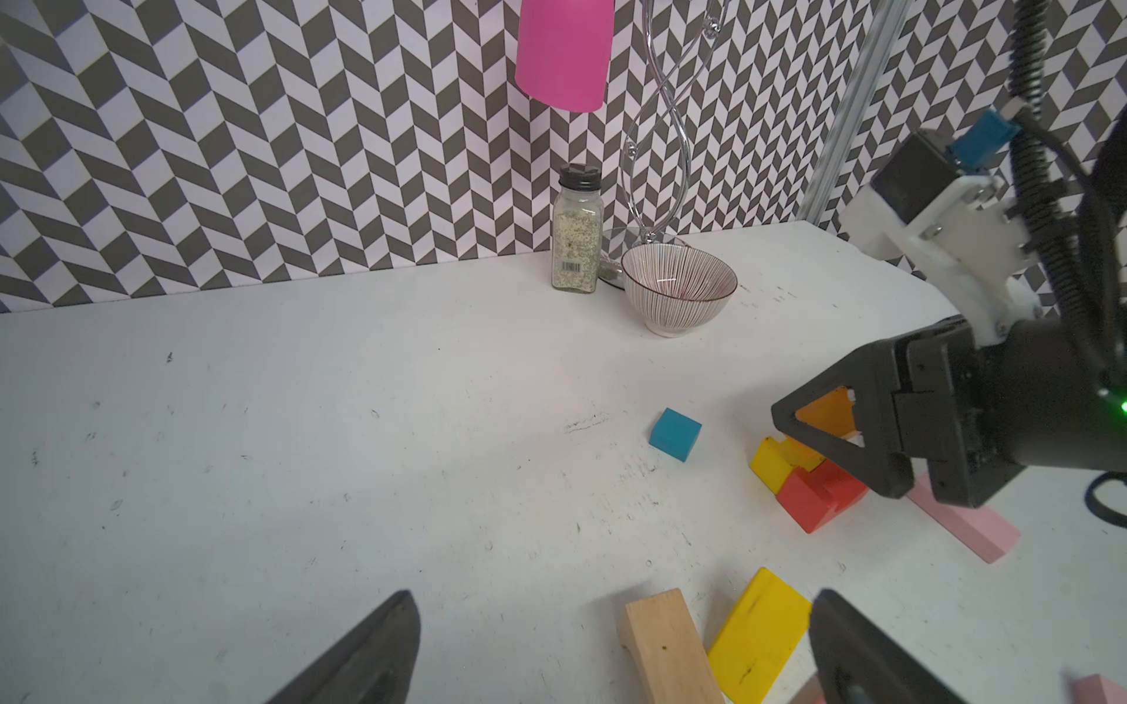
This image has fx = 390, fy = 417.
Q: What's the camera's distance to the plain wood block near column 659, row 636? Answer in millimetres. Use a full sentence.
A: From the lens, the plain wood block near column 659, row 636 is about 179 millimetres away.
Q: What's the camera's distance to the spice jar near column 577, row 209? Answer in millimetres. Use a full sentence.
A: From the lens, the spice jar near column 577, row 209 is about 392 millimetres away.
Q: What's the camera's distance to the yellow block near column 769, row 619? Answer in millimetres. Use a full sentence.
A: From the lens, the yellow block near column 769, row 619 is about 196 millimetres away.
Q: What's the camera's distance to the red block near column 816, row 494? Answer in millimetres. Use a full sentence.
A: From the lens, the red block near column 816, row 494 is about 251 millimetres away.
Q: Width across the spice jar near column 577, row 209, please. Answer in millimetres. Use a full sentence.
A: Width-wise, the spice jar near column 577, row 209 comes in at 51 millimetres.
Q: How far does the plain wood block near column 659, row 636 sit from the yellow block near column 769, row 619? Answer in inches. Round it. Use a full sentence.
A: The estimated distance from the plain wood block near column 659, row 636 to the yellow block near column 769, row 619 is 2 inches.
